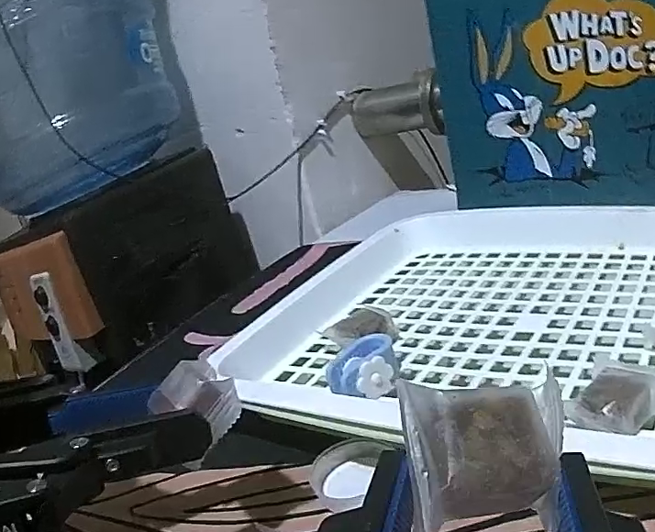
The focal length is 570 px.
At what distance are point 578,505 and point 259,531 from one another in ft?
0.606

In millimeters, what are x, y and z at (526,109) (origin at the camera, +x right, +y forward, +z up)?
(182, 501, 153)

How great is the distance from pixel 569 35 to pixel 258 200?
1.367ft

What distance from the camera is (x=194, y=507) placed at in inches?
10.40

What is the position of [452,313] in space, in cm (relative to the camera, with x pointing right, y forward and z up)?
(7.8, 34.8, -3.0)

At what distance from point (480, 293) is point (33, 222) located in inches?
19.87

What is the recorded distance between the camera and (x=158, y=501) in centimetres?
27.8

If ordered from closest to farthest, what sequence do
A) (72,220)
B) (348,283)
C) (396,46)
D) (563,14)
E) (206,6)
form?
(348,283) < (563,14) < (72,220) < (206,6) < (396,46)

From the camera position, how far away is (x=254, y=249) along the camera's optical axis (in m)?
0.750

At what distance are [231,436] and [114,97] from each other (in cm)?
39.6

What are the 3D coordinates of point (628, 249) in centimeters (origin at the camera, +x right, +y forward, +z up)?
(20.9, 35.5, 1.4)

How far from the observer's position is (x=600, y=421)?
189 mm

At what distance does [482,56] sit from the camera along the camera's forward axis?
0.507m

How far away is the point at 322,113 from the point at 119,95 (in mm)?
247

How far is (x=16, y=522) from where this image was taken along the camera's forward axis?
0.132 meters

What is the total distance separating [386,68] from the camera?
766 millimetres

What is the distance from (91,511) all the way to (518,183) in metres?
0.463

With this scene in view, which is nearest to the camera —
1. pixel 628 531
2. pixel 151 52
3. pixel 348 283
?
pixel 628 531

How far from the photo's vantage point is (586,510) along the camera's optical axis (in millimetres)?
83

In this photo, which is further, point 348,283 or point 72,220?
point 72,220

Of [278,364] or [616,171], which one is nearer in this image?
[278,364]

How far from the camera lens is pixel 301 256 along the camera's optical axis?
57.7cm

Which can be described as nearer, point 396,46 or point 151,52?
point 151,52
